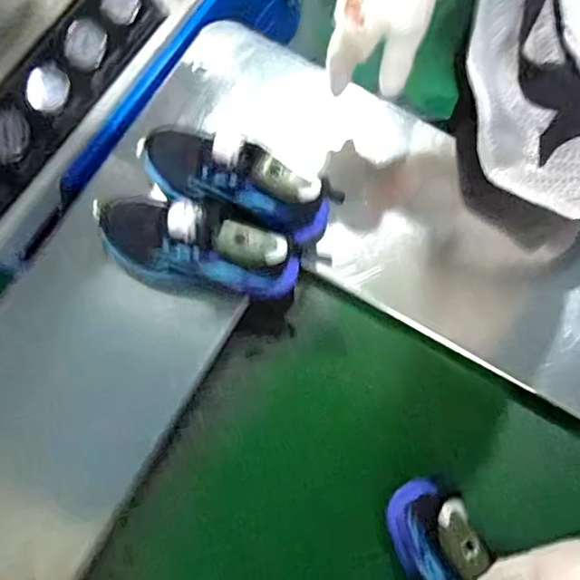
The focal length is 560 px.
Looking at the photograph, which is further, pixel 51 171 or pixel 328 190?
pixel 51 171

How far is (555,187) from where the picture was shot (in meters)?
0.574

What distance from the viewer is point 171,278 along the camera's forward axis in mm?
615

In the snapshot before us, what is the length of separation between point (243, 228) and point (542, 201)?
32.7 cm

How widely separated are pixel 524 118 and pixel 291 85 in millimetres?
329

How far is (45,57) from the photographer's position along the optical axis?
0.714 metres

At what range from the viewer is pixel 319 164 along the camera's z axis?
827 mm

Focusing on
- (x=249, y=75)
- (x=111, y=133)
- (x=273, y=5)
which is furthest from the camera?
(x=273, y=5)

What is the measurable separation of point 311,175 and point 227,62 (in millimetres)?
199

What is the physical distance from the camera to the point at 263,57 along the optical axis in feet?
2.441

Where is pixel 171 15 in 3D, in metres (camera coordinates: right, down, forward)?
(-0.171, -0.396, 0.808)

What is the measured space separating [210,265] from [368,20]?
11.04 inches

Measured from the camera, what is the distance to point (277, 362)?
66.5 centimetres

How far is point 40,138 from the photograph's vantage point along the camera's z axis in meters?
0.739

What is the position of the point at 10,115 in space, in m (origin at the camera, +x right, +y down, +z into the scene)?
(-0.350, -0.219, 0.701)

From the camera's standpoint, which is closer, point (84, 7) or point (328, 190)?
point (328, 190)

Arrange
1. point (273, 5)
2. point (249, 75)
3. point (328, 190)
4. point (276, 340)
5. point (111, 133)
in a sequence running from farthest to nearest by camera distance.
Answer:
point (273, 5) → point (111, 133) → point (249, 75) → point (276, 340) → point (328, 190)

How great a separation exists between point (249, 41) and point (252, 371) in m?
0.427

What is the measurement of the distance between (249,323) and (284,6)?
709 mm

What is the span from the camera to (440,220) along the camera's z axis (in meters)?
0.787

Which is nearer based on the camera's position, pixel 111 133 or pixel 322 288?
pixel 322 288

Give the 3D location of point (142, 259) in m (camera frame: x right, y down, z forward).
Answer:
(-0.160, -0.033, 0.610)

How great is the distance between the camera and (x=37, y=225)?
795 mm
